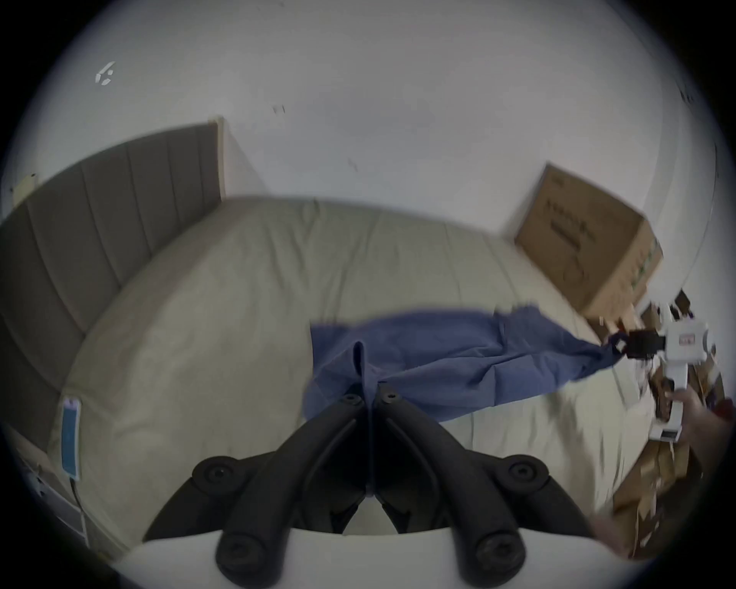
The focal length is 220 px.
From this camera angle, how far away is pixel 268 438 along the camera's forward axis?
8.44 inches

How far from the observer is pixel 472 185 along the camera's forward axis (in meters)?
0.84

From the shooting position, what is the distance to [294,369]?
297 mm

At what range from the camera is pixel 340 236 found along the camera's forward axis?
2.053 feet

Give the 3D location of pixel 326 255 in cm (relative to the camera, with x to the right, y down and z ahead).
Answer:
(-10.5, -10.1, 53.7)

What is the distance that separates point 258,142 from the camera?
2.236 feet

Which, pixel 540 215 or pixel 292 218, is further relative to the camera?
pixel 540 215

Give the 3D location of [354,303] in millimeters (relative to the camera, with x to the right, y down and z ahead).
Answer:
(-28, 15, 424)

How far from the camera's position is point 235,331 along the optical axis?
322 mm

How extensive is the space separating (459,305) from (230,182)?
103.6 centimetres

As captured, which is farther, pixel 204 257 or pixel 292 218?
pixel 292 218

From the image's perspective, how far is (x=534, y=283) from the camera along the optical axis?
67.1 centimetres

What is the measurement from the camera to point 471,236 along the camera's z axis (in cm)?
86.9

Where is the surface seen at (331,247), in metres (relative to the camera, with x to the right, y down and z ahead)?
(-0.098, -0.127, 0.567)

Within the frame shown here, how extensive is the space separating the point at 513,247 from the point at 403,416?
1.15 meters

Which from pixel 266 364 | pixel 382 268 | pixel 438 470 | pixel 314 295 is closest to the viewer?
pixel 438 470

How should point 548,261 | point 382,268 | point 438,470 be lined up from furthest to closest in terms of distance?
point 548,261 → point 382,268 → point 438,470

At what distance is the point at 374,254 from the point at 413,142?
553 mm

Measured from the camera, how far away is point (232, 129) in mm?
620

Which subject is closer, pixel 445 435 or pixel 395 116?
pixel 445 435

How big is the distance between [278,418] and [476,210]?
1.10 m

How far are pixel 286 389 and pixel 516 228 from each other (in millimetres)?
1269
